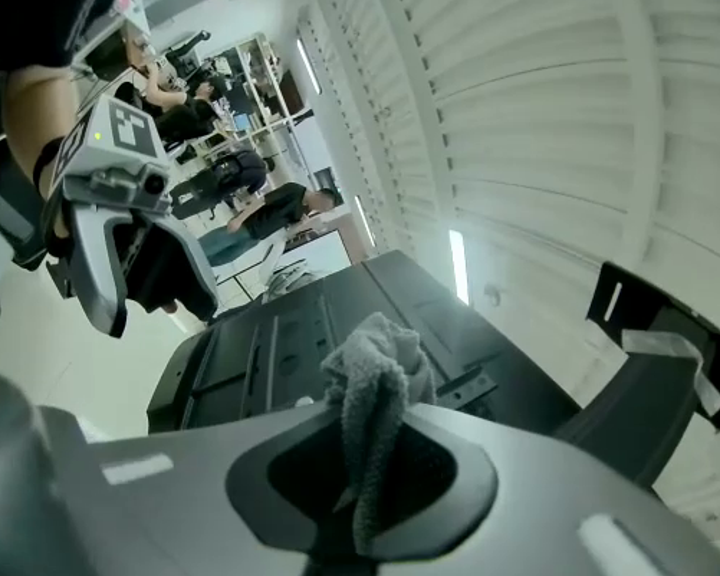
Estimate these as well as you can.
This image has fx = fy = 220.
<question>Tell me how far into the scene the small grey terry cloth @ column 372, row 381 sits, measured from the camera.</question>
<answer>I'd say 8 centimeters.</answer>
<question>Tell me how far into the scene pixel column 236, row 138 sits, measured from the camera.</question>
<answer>I'd say 337 centimeters.</answer>
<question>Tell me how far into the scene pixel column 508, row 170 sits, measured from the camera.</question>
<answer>I'd say 130 centimeters.</answer>
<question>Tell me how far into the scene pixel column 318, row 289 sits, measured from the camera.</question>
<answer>I'd say 56 centimeters.</answer>
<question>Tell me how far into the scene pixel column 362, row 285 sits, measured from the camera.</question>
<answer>I'd say 51 centimeters.</answer>
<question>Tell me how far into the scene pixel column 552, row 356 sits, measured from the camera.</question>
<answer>I'd say 147 centimeters.</answer>
